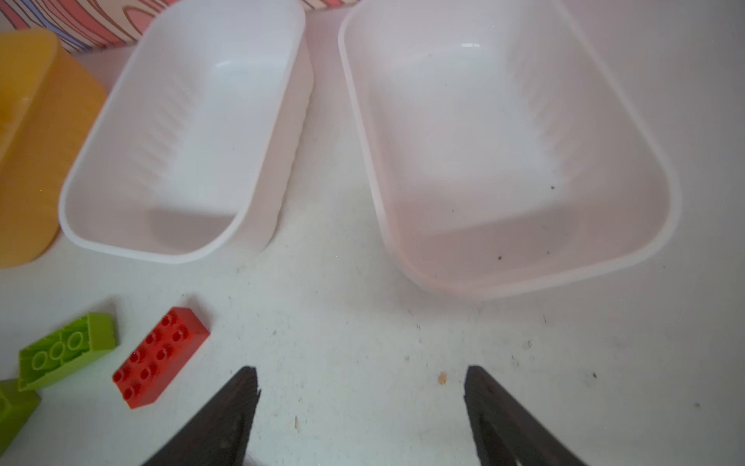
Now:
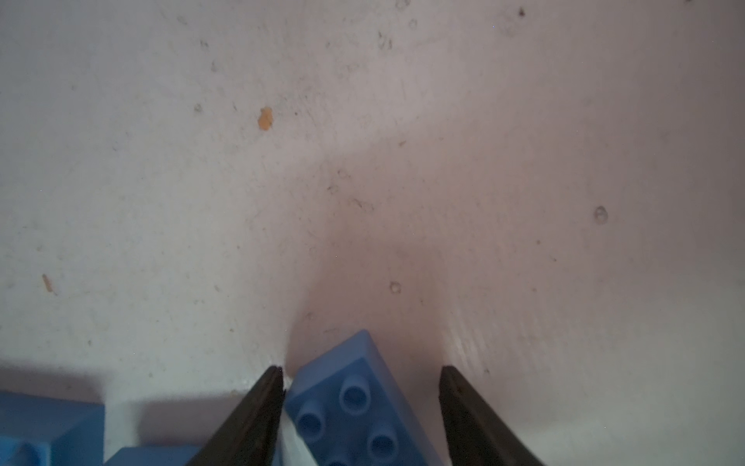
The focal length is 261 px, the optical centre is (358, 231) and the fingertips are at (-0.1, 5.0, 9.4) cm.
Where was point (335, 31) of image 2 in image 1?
[489, 346]
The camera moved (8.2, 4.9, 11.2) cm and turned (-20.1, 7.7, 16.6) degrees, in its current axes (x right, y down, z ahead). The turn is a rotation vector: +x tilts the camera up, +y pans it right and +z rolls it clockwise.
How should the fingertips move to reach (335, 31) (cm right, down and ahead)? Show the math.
In image 1: (489, 346)
Lens distortion: small, but non-square pixels can throw off triangulation
Depth by eye ~ 9.4 cm
Right of the camera ~ -0.8 cm
Down from the camera ~ -6.8 cm
From the fingertips = (right, down, depth) - fingertips = (-0.8, -6.8, 9.4) - (-0.1, 5.0, 9.4) = (-0.7, -11.8, 0.0) cm
Between the fingers? no
